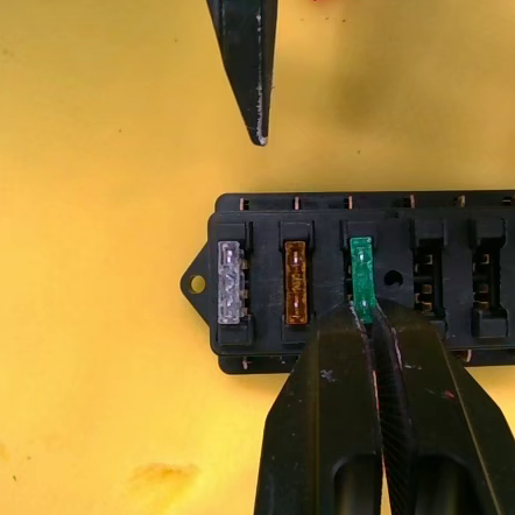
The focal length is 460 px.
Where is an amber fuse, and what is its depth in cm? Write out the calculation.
Position in the image: (297, 282)
Opposite edges: (295, 240), (296, 324)
Size in pixels = √((296 - 295)² + (324 - 240)²) = 84 px
Actual size ≈ 2.1 cm
Distance from the camera = focal length · actual size / size in pixels = 460 · 2.1 / 84 = 11.5 cm
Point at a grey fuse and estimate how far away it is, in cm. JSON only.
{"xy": [228, 282], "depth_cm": 11.1}
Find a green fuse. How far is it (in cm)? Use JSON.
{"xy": [359, 277], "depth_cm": 11.2}
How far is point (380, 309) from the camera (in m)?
0.10
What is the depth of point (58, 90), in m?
0.13
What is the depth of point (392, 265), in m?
0.12
